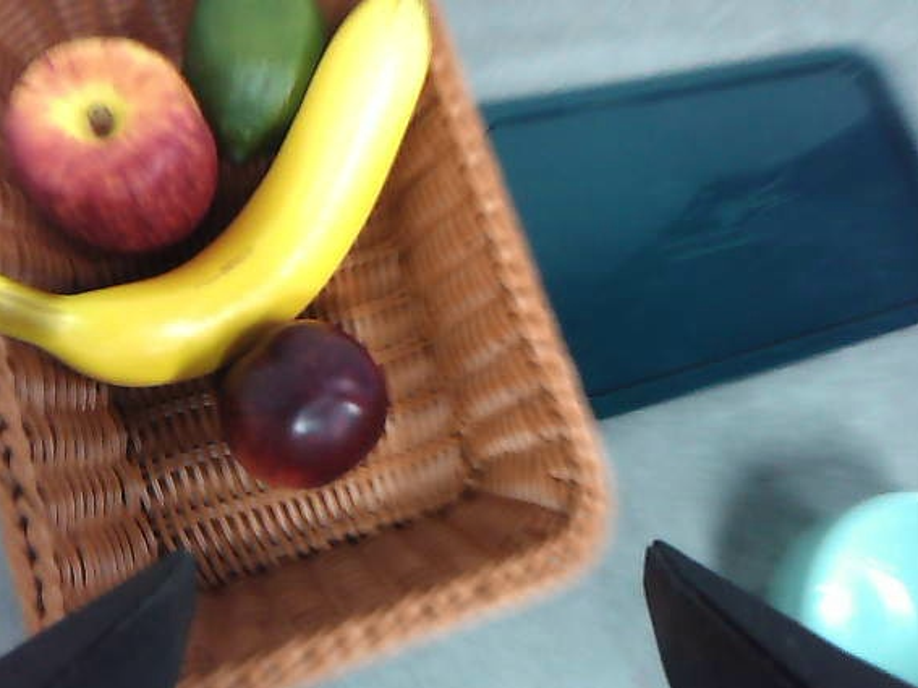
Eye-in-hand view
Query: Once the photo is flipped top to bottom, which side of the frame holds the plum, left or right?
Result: left
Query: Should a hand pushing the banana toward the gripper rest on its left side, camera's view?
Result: yes
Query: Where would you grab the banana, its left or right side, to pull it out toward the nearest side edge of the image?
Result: left
